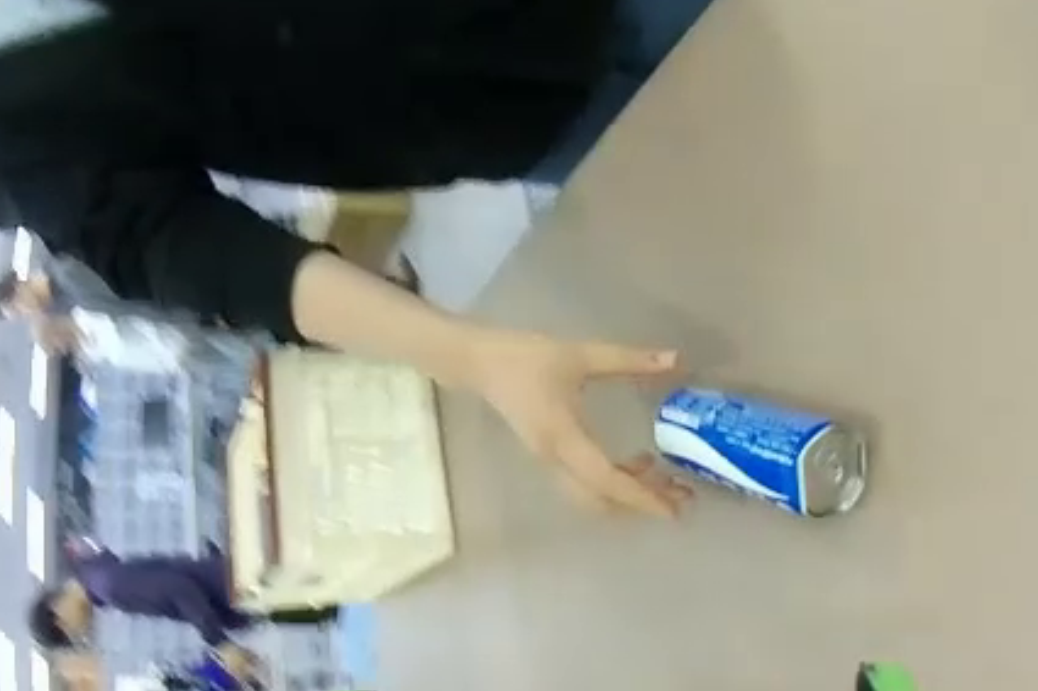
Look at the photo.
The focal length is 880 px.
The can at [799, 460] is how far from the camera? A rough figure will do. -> around 41 cm
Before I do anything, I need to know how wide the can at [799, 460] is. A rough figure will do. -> around 5 cm
